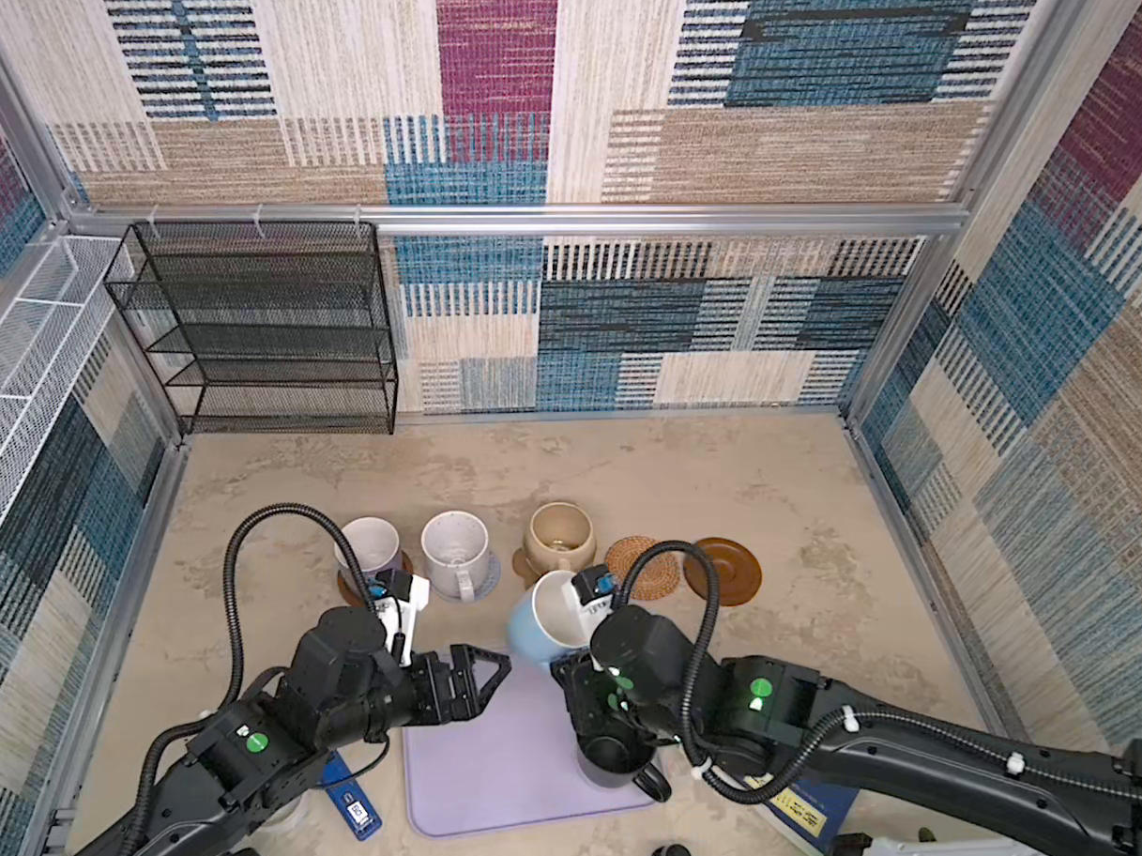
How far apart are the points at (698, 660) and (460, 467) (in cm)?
66.7
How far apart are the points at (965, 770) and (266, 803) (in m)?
0.48
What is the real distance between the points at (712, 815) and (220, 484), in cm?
85.6
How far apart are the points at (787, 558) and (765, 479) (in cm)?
14.5
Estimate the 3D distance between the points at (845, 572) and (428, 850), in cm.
68.7
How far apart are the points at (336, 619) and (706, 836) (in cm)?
52.9
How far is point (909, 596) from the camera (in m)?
1.00
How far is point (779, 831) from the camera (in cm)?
80.5
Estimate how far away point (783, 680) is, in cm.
53.7
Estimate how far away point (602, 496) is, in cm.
112.9
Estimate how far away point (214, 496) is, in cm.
113.8
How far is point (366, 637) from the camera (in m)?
0.57
